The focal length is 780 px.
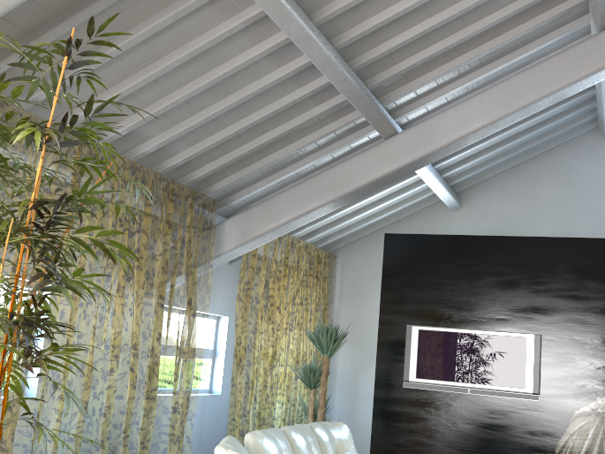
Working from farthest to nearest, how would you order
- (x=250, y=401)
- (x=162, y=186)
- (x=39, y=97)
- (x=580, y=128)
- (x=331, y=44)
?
1. (x=250, y=401)
2. (x=162, y=186)
3. (x=580, y=128)
4. (x=331, y=44)
5. (x=39, y=97)

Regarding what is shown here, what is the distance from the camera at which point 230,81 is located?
5.75 metres

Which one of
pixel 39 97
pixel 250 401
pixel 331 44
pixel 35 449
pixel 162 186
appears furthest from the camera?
pixel 250 401

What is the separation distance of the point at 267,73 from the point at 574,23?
286 cm

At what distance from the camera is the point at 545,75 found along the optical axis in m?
6.62

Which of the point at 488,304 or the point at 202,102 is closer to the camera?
the point at 202,102

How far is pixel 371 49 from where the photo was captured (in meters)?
6.03

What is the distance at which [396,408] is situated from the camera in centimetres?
817

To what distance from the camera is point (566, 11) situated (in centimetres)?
646

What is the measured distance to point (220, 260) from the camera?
7569 millimetres

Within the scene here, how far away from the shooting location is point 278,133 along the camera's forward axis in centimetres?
669

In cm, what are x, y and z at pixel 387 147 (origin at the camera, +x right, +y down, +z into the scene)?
(76, -72, 702)

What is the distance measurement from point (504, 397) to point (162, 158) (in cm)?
410

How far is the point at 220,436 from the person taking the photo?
30.8 feet

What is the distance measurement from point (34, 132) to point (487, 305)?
5.82 m

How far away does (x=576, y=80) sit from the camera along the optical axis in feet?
21.5

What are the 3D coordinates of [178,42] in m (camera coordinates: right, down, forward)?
(-0.81, -1.20, 5.08)

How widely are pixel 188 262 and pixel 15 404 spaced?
4510 mm

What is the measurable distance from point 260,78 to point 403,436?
4178mm

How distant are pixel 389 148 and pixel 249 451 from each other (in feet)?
12.3

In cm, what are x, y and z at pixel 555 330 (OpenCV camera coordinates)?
(247, 101, 775)

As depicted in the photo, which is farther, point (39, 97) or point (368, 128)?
point (368, 128)

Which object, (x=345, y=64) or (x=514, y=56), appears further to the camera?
(x=514, y=56)
